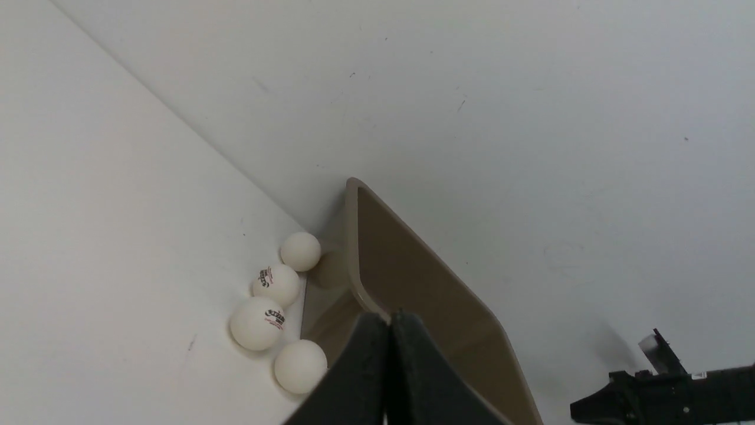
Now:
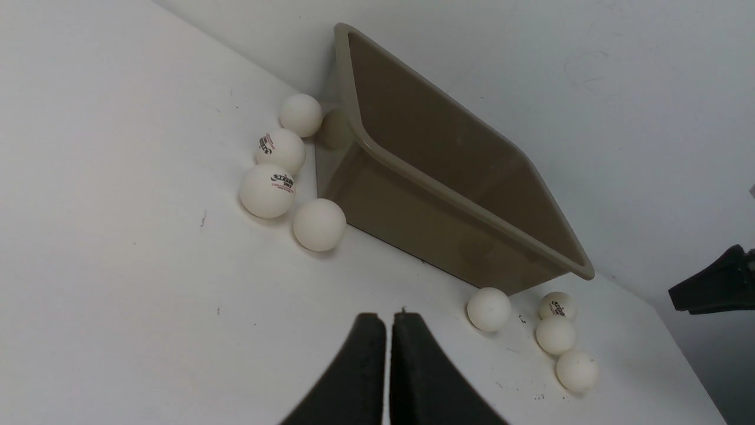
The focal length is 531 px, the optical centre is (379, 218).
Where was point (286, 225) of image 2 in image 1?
[268, 361]
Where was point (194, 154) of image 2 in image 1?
[197, 276]
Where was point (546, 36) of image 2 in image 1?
[532, 220]
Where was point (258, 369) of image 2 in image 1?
out of view
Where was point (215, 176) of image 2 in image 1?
[211, 301]
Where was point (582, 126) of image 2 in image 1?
[556, 304]
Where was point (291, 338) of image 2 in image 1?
out of view
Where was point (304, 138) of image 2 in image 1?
[300, 273]
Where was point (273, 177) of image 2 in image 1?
[268, 312]
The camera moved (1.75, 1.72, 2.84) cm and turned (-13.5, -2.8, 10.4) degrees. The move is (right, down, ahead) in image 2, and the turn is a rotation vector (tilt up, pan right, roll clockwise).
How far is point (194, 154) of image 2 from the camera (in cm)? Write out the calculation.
Same point in image 1: (197, 276)
Lens distortion: small
Without the rotation = (197, 276) rotated by (13.5, 2.8, -10.4) degrees = (228, 180)
Shift in x = 228 − 194 = 34 px
Pixels from centre = 228 − 379 = -151 px
Depth = (focal length × move right − pixels from centre × move ahead) / shift = (531 × 1.75 − (-151) × 2.84) / 34 = (929.25 − (-428.84)) / 34 = 1358.09 / 34 = 39.9 cm
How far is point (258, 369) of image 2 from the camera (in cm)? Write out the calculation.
Same point in image 1: out of view, so can't triangulate
Depth ≈ 31.1 cm
